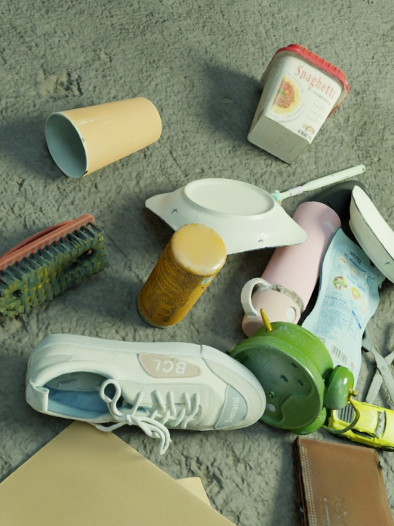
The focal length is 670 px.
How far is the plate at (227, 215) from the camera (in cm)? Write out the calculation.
Edge pixels: (145, 202), (306, 239)
True size across the view ≈ 19.6 cm
Apparent size = sqrt((306 - 145)^2 + (239 - 202)^2) = 165 px
Distance from the camera = focal length * true size / apparent size = 670 * 19.6 / 165 = 79.6 cm
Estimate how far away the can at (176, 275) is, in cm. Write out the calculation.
Edge pixels: (211, 228), (148, 323)
True size across the view ≈ 12.1 cm
Apparent size = sqrt((211 - 148)^2 + (323 - 228)^2) = 114 px
Distance from the camera = focal length * true size / apparent size = 670 * 12.1 / 114 = 71.1 cm
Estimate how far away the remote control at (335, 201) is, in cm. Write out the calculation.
Edge pixels: (307, 200), (370, 194)
True size across the view ≈ 9.1 cm
Apparent size = sqrt((370 - 307)^2 + (200 - 194)^2) = 63 px
Distance from the camera = focal length * true size / apparent size = 670 * 9.1 / 63 = 96.8 cm
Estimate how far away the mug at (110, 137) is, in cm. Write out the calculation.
Edge pixels: (48, 148), (162, 127)
True size across the view ≈ 14.0 cm
Apparent size = sqrt((162 - 48)^2 + (148 - 127)^2) = 116 px
Distance from the camera = focal length * true size / apparent size = 670 * 14.0 / 116 = 80.9 cm
